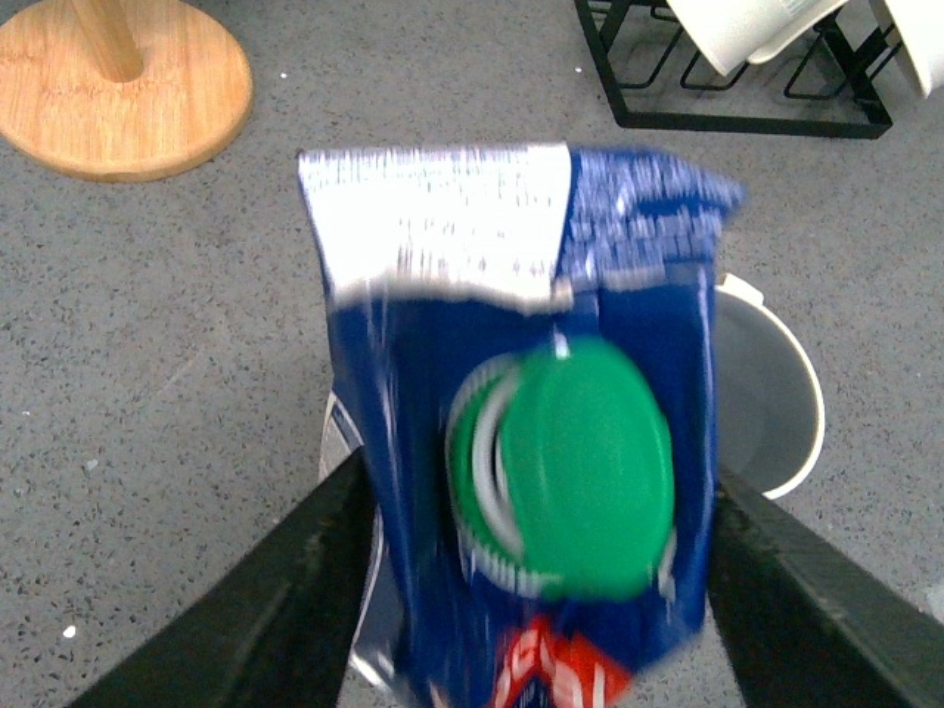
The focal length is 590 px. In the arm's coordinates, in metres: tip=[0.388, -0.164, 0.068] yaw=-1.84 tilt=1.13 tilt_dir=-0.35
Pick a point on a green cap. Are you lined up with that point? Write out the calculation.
Green cap: at (568, 466)
Where the gripper would land if lowered vertically: (531, 470)
Gap right in the picture ≈ -0.004 m
Gap up in the picture ≈ -0.012 m
Picture right, in the arm's axes = (cos(yaw), sin(yaw)) = (cos(-1.84), sin(-1.84)) = (-0.266, -0.964)
Picture up, in the arm's axes = (-sin(yaw), cos(yaw)) = (0.964, -0.266)
Move = gap right × picture right + gap up × picture up = -0.004 × (-0.266, -0.964) + (-0.012) × (0.964, -0.266) = (-0.011, 0.007) m
Goal = tip + move = (0.388, -0.164) + (-0.011, 0.007) = (0.377, -0.157) m
Distance to move = √((-0.011)² + 0.007²) = 0.013 m
Lined up (within 0.02 m)? 0.013 < 0.02, so yes
